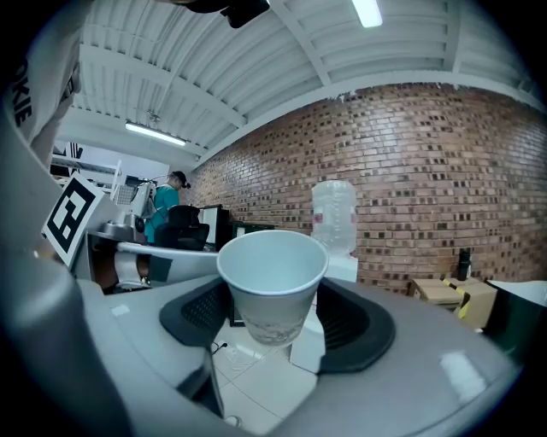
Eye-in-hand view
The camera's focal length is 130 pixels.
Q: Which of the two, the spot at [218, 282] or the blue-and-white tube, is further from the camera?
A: Not visible.
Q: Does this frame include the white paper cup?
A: Yes.
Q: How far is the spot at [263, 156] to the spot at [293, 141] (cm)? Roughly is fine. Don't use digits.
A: Forty-two centimetres.
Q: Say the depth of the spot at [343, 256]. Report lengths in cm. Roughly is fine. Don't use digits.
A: Sixty-three centimetres.
